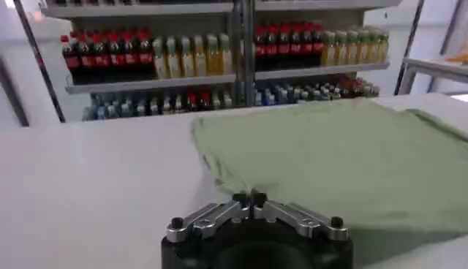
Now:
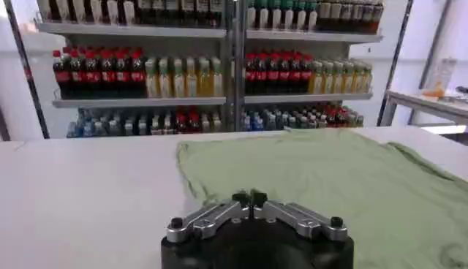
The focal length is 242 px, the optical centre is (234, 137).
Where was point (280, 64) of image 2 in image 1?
[291, 37]
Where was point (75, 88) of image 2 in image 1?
[86, 73]
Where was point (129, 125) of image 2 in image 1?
[141, 107]
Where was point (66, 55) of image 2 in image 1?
[74, 39]
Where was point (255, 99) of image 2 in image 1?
[266, 75]
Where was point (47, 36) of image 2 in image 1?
[53, 22]
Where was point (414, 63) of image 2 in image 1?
[435, 28]
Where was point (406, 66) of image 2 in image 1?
[426, 31]
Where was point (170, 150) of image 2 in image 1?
[185, 127]
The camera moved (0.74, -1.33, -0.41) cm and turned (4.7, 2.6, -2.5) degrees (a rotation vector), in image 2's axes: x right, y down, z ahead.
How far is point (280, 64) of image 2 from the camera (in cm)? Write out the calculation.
In image 1: (291, 37)
Lens distortion: small
With the camera's turn undone = (291, 37) rotated by (-4.7, -2.6, 2.5) degrees = (282, 63)
Disparity in x = 282 − 280 = 2 px, too small to triangulate
Depth ≈ 142.9 cm
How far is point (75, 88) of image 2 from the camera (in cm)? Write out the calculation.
In image 1: (86, 73)
Lens distortion: small
With the camera's turn undone = (86, 73) rotated by (-4.7, -2.6, 2.5) degrees = (76, 86)
Disparity in y = 86 − 88 = -2 px, too small to triangulate
Depth ≈ 123.4 cm
